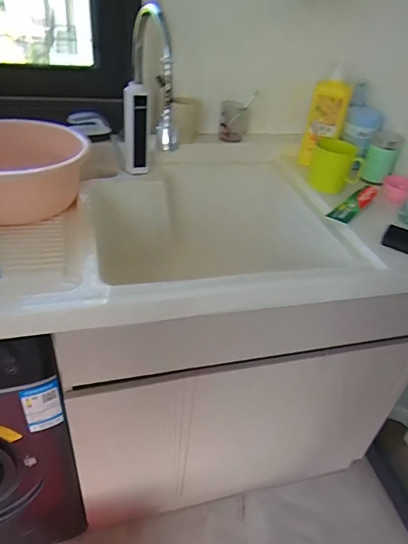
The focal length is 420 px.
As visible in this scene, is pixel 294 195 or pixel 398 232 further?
pixel 294 195

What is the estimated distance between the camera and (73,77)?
1191 mm

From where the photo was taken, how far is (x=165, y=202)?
111.4cm

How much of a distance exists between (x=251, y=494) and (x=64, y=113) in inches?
50.23

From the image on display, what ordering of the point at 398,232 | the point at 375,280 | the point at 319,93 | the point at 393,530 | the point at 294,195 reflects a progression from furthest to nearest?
1. the point at 393,530
2. the point at 294,195
3. the point at 319,93
4. the point at 398,232
5. the point at 375,280

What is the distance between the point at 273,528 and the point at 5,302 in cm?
112.9

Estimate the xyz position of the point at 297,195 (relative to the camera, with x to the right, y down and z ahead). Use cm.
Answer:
(25.0, -20.5, 111.6)

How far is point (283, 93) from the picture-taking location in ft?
3.671

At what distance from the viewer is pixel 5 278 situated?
0.722 metres

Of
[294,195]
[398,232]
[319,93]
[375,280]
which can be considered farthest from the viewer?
[294,195]

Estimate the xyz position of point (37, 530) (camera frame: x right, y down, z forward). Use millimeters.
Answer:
(-486, 758, 1225)

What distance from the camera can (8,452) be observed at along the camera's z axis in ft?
2.899

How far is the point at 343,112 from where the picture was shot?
106.8 cm

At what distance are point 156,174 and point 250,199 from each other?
32.7 centimetres

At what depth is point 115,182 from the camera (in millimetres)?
1039

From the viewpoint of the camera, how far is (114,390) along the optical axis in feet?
2.785

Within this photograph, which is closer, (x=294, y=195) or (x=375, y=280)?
(x=375, y=280)

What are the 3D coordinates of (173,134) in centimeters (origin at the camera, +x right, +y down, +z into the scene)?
(-6.1, -27.0, 82.4)

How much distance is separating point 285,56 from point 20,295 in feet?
2.676

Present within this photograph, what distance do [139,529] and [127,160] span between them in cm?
108.9

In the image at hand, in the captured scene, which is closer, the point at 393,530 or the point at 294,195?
the point at 294,195

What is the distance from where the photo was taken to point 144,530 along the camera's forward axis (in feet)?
4.191

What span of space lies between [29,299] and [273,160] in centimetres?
74.4
